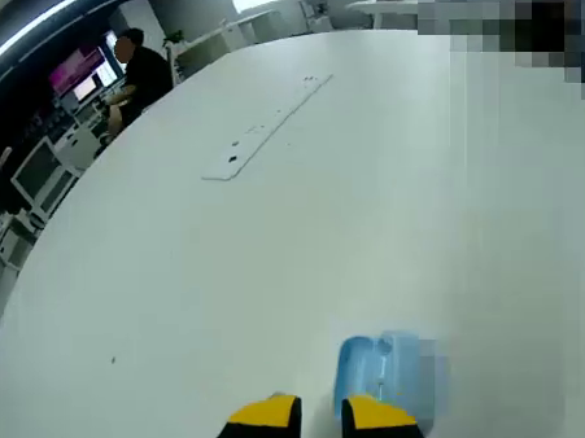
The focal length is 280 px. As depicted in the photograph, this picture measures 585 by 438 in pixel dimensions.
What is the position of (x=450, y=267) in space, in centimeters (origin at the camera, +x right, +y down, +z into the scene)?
(10.4, 2.9, 15.7)

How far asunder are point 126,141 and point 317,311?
0.656 meters

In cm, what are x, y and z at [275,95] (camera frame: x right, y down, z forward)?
(-3.1, -20.5, 41.9)

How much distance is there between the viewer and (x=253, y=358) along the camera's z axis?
6.23 inches

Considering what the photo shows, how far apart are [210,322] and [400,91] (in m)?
0.356

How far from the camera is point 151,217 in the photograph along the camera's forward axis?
30.3cm

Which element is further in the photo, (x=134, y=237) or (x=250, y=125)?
(x=250, y=125)

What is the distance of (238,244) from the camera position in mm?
226

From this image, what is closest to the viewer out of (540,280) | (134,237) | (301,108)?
(540,280)

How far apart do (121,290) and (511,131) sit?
461 millimetres

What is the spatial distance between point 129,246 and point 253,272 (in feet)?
0.604

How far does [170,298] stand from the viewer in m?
0.211

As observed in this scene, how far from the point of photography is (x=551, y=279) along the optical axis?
0.123 m

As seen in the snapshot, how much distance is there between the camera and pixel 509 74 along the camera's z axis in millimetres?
328

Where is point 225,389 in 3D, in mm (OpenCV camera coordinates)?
(-47, 107, 148)

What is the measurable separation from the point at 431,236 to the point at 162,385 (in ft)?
0.748

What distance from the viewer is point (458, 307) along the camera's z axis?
13.9 centimetres

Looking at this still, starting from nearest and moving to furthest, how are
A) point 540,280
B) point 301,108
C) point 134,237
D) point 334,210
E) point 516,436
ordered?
point 516,436 < point 540,280 < point 334,210 < point 134,237 < point 301,108

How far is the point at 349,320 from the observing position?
6.16 inches

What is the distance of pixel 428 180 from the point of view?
21.1 centimetres

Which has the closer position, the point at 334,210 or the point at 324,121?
the point at 334,210

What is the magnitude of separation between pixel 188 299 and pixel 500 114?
0.396 meters

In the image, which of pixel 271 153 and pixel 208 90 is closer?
pixel 271 153
